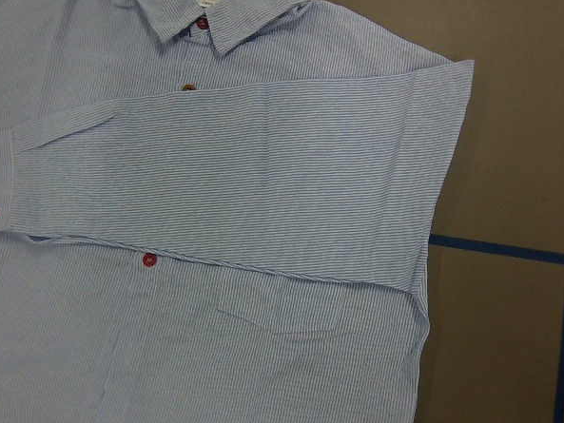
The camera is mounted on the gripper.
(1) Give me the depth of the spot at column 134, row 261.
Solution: 41.3 cm
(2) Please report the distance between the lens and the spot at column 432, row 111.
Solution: 41.7 cm
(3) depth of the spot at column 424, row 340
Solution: 39.1 cm
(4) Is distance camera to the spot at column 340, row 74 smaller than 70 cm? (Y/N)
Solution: Y
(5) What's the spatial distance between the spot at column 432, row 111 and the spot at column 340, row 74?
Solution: 9.5 cm
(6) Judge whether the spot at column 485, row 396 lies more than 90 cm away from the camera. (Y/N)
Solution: N
